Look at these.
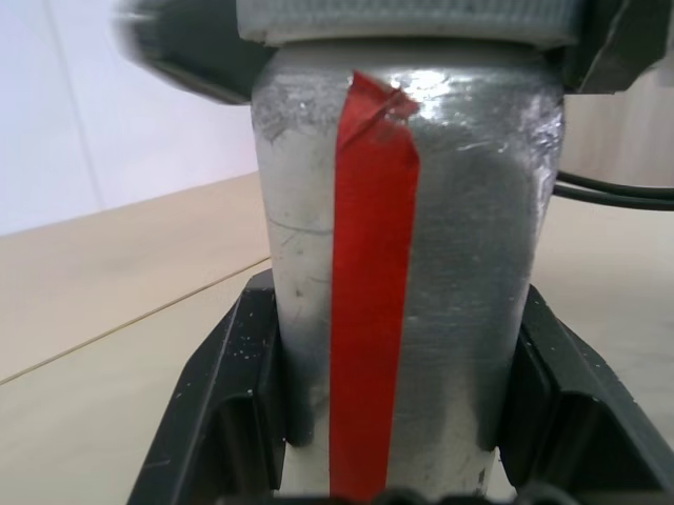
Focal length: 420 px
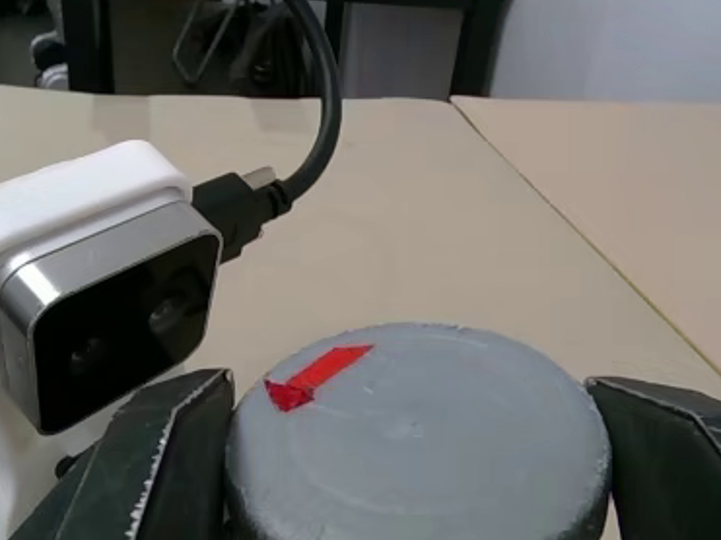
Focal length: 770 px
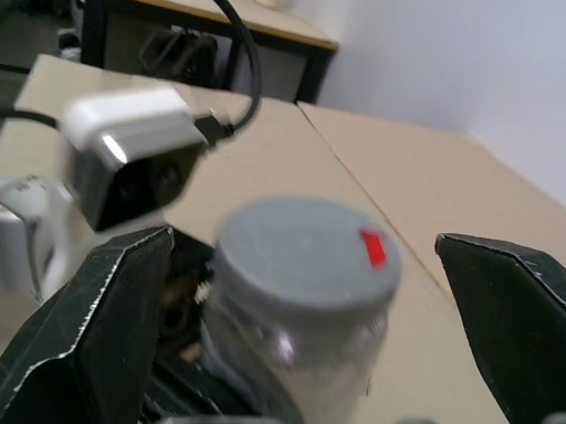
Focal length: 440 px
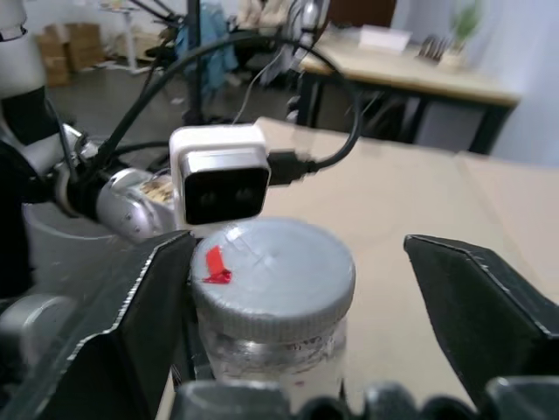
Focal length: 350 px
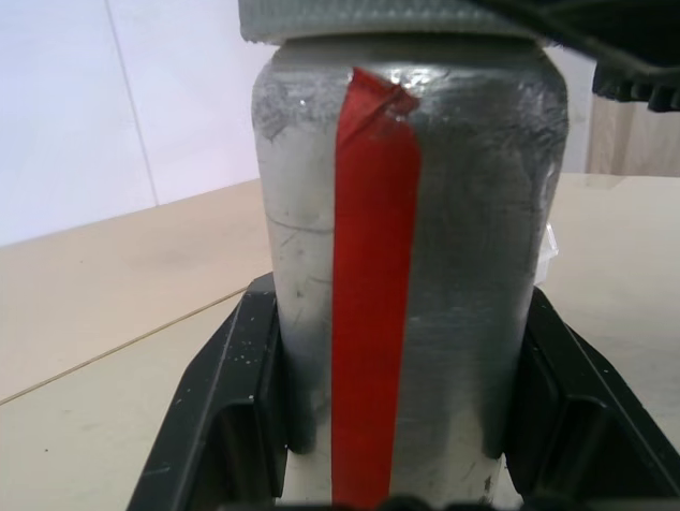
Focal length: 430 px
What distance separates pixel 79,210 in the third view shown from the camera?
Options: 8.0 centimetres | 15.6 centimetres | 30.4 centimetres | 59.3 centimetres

15.6 centimetres

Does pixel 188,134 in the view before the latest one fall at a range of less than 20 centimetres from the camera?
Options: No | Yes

Yes

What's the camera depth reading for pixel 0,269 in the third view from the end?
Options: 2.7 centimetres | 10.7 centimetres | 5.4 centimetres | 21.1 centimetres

21.1 centimetres

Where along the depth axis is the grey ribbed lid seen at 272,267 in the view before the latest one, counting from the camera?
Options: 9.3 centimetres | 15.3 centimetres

9.3 centimetres

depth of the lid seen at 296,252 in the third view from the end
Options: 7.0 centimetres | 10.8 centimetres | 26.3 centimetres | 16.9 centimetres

10.8 centimetres

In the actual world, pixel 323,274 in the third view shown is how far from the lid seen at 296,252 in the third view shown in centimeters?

0.9 centimetres.

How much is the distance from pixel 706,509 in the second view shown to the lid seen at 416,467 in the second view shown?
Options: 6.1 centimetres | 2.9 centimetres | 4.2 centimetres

2.9 centimetres

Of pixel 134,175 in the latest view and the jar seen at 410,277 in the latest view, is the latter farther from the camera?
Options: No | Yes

No

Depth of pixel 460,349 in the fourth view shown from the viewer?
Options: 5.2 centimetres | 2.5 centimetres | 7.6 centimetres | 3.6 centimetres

7.6 centimetres

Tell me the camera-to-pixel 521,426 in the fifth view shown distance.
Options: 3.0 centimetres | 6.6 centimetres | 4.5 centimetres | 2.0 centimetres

6.6 centimetres

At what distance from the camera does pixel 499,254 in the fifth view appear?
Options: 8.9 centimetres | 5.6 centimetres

5.6 centimetres

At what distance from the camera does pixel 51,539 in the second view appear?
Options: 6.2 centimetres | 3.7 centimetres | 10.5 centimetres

6.2 centimetres

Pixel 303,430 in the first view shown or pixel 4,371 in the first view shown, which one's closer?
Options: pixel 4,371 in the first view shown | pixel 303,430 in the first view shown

pixel 303,430 in the first view shown

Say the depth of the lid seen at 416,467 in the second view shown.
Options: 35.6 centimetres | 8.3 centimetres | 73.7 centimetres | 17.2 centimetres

8.3 centimetres

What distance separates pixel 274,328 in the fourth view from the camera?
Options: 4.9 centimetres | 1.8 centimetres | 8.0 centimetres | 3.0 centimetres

8.0 centimetres

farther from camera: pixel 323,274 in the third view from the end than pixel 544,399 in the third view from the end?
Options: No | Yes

Yes

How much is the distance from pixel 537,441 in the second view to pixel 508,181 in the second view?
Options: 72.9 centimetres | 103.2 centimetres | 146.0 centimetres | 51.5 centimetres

51.5 centimetres

